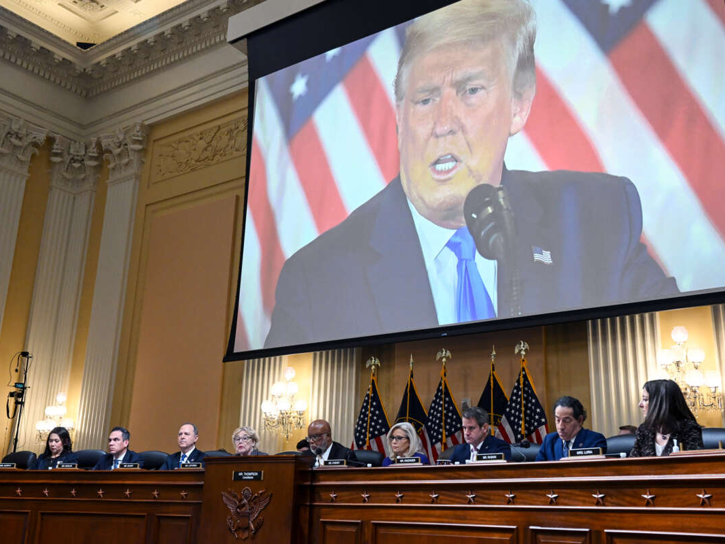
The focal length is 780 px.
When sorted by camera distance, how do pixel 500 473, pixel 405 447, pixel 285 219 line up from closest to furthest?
pixel 500 473, pixel 405 447, pixel 285 219

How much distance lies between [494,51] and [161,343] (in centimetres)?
526

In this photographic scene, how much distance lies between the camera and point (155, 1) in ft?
35.2

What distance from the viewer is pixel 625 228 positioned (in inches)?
218

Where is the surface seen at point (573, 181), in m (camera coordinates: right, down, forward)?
(1.61, -0.69, 5.89)

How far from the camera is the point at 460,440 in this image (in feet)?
21.5

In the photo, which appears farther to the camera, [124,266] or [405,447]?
[124,266]

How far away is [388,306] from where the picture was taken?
6719 millimetres

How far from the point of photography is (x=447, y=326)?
6.26m

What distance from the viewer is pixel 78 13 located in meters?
11.0

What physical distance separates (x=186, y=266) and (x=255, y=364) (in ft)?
5.93

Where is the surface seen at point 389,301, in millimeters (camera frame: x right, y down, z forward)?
(236, 256, 6727)

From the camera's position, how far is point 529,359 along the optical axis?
6476mm

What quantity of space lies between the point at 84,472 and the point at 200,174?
16.6 ft

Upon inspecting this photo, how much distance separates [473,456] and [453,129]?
3350mm

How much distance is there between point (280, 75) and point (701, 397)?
524cm

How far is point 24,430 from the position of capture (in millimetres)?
9856

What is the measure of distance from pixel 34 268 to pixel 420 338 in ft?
21.2

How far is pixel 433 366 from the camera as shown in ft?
23.1

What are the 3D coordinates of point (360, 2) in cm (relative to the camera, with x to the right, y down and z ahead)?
(-2, -267, 769)

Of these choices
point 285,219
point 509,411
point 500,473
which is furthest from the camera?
point 285,219

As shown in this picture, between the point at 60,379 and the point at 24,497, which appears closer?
the point at 24,497

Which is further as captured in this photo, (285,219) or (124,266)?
(124,266)
